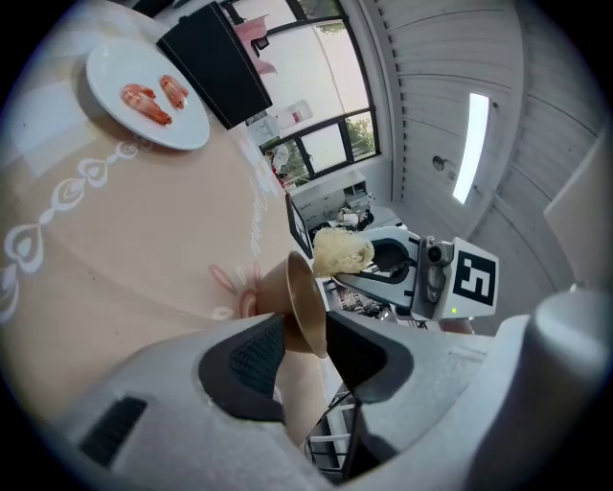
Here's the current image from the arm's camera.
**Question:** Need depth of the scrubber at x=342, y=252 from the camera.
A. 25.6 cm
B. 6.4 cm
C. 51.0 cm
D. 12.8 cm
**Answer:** D. 12.8 cm

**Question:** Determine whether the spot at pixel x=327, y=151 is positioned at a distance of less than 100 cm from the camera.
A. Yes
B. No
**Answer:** B. No

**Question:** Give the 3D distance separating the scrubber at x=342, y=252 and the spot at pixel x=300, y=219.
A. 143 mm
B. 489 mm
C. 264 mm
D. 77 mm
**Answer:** B. 489 mm

